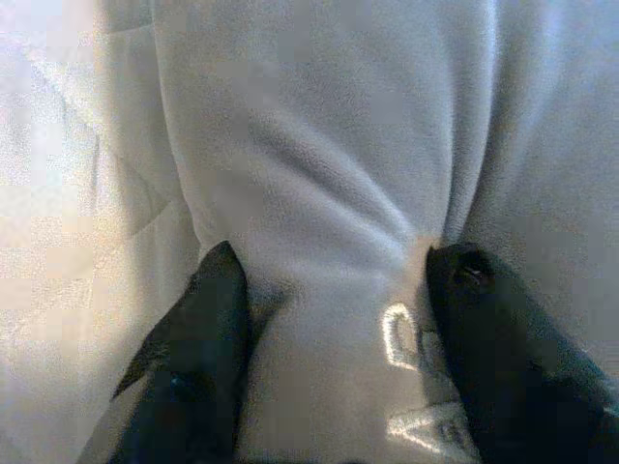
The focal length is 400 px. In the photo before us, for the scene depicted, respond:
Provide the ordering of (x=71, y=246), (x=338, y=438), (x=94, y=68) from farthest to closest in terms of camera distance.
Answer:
(x=94, y=68), (x=71, y=246), (x=338, y=438)

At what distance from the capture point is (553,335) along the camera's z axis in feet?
0.21

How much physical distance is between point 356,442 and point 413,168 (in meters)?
0.05

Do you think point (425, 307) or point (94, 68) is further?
point (94, 68)

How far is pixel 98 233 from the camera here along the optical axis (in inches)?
5.16

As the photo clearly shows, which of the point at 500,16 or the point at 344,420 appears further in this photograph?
the point at 500,16

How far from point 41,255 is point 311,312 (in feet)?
0.31

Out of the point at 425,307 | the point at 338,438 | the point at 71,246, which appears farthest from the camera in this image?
the point at 71,246

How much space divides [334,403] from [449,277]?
0.110ft

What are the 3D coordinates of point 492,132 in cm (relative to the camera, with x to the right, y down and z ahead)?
(4.3, -2.4, 9.4)

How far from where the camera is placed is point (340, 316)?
0.242 ft

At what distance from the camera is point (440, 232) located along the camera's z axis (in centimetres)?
9.2

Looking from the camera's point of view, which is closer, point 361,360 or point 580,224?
point 361,360

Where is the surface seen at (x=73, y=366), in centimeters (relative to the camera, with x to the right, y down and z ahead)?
(-6.6, 3.6, 11.1)

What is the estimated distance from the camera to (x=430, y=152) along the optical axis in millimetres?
86

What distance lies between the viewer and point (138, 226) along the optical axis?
0.14 m

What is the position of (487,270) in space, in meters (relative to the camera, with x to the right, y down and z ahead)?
(0.034, 0.007, 0.077)

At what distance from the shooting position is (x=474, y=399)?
0.236 feet

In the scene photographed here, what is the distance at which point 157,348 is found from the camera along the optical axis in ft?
0.20

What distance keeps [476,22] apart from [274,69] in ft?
0.14

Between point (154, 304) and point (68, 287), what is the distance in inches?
0.98

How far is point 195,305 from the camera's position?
6.8 centimetres

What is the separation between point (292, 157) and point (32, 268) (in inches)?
3.53
